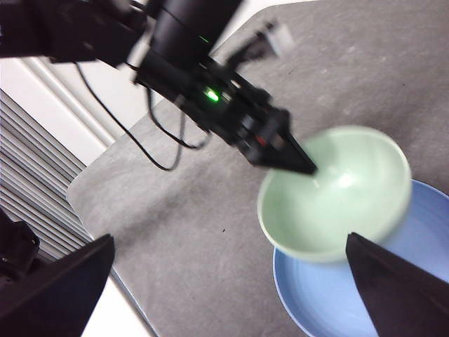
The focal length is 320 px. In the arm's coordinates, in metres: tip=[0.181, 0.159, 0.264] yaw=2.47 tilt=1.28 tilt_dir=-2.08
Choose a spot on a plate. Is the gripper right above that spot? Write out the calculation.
Plate: pixel (330, 302)
Going straight down, the gripper lands: below the image
Error right in the image ≈ -0.008 m
Error up in the image ≈ 0.083 m
Image right, in the arm's axes = (cos(yaw), sin(yaw)) = (cos(2.47), sin(2.47)) = (-0.783, 0.622)
Image up, in the arm's axes = (-sin(yaw), cos(yaw)) = (-0.622, -0.783)
Move = error right × image right + error up × image up = -0.008 × (-0.783, 0.622) + 0.083 × (-0.622, -0.783) = (-0.045, -0.070) m
New position = tip + move = (0.181, 0.159) + (-0.045, -0.070) = (0.136, 0.089) m
Distance to move = √((-0.045)² + (-0.070)²) = 0.083 m
Lined up (within 0.02 m)? 0.083 ≥ 0.02, so no
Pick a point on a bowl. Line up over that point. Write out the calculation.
Bowl: pixel (336, 193)
Going straight down, the gripper lands: below the image
Error right in the image ≈ 0.036 m
Error up in the image ≈ 0.154 m
Image right, in the arm's axes = (cos(yaw), sin(yaw)) = (cos(2.47), sin(2.47)) = (-0.783, 0.622)
Image up, in the arm's axes = (-sin(yaw), cos(yaw)) = (-0.622, -0.783)
Move = error right × image right + error up × image up = 0.036 × (-0.783, 0.622) + 0.154 × (-0.622, -0.783) = (-0.124, -0.098) m
New position = tip + move = (0.181, 0.159) + (-0.124, -0.098) = (0.057, 0.061) m
Distance to move = √((-0.124)² + (-0.098)²) = 0.158 m
Lined up to begin with (within 0.02 m)? 0.158 ≥ 0.02, so no
